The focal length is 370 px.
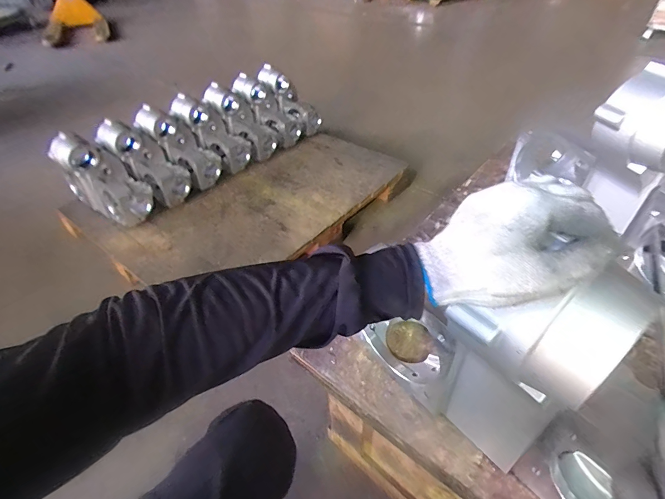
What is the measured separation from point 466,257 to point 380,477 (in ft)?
2.649

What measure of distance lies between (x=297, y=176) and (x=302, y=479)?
1.245 m

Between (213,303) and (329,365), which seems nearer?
(213,303)

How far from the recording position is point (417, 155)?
95.99 inches

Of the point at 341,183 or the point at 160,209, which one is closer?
the point at 160,209

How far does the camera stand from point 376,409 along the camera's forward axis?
540 mm

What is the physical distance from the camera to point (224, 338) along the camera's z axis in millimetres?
268

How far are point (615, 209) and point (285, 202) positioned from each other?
116.6 cm

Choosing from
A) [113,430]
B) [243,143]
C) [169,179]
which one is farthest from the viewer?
[243,143]

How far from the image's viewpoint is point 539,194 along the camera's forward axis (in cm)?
25.4

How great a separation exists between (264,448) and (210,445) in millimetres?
88

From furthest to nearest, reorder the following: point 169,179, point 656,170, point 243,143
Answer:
point 243,143 > point 169,179 > point 656,170

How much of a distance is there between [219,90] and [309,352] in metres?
1.473

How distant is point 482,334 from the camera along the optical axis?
287 millimetres

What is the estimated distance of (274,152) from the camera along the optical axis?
1.858 metres

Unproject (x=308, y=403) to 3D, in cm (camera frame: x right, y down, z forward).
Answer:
(-6.9, 44.6, 108.5)

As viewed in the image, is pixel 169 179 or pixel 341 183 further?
pixel 341 183

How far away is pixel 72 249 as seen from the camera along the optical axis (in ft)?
5.038

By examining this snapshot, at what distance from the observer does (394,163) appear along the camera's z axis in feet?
5.985

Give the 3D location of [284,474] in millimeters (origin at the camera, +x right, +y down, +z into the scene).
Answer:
(-75, 352, 586)

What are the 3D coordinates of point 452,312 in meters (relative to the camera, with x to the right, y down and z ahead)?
(0.097, 0.051, 0.303)

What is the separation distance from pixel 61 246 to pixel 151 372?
162.0 centimetres

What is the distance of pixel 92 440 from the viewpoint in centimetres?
24.0
